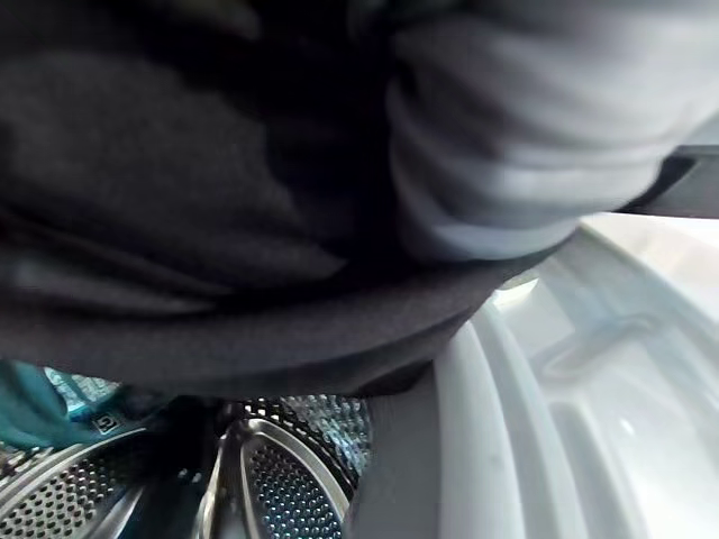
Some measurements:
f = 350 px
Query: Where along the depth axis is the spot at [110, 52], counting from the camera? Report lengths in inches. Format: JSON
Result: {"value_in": 2.3}
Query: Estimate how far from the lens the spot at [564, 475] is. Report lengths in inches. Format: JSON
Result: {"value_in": 2.7}
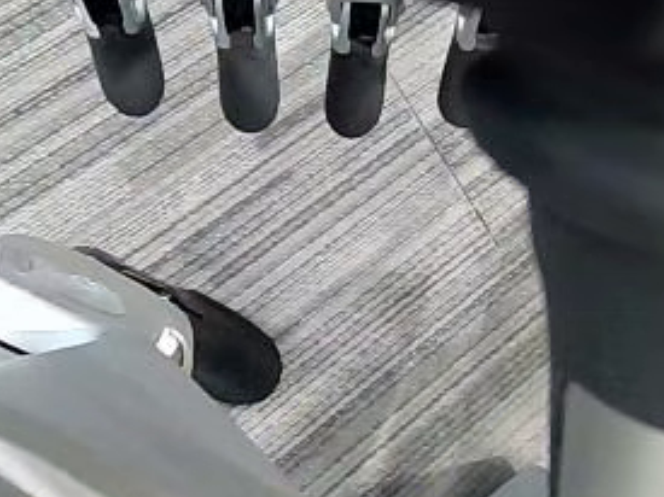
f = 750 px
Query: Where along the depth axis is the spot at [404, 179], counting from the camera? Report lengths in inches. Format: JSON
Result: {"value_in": 23.1}
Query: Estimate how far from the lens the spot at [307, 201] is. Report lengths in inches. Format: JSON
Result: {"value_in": 22.2}
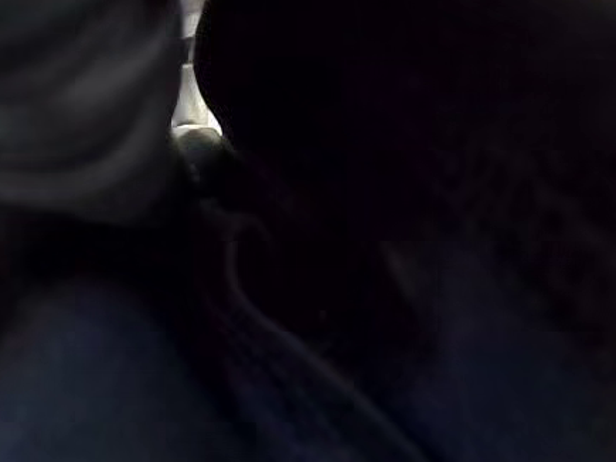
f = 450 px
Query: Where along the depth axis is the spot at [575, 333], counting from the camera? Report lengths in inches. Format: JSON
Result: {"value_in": 3.4}
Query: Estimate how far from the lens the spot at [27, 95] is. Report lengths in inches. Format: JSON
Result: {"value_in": 2.5}
